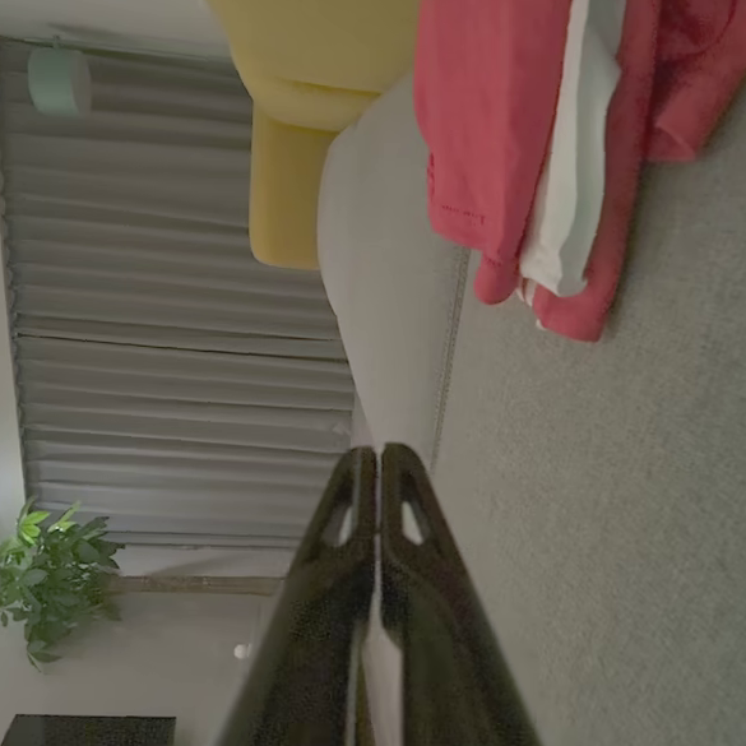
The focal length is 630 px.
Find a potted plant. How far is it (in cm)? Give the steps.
Position in the image: (56, 555)
Endpoints: (49, 661), (57, 519)
Apparent size = √((57 - 49)² + (661 - 519)²) = 142 px
Real size ≈ 74.4 cm
Distance from the camera = focal length · real size / apparent size = 630 · 74.4 / 142 = 330.1 cm
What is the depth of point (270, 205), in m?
2.784
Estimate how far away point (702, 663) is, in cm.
16.0
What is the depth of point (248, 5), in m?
0.816
